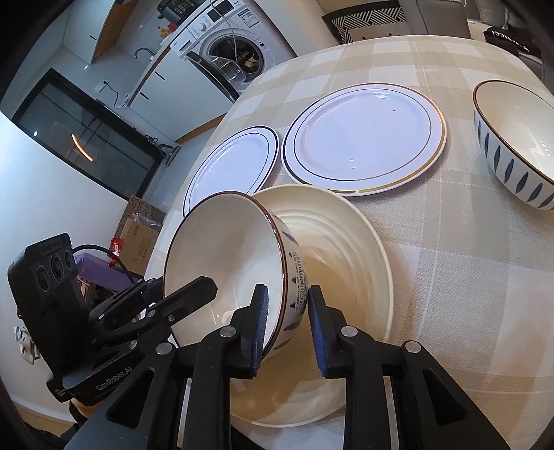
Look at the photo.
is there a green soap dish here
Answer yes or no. no
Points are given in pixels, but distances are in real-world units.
Straight-line distance, point [127, 243] to point [439, 152]? A rough figure will do. Tell me briefly. 143 cm or so.
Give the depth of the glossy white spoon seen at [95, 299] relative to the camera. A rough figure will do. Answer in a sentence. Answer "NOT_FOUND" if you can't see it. NOT_FOUND
Point [199, 161] further away than the cream dish seen at [346, 249]? Answer yes or no. Answer "NOT_FOUND" if you can't see it. yes
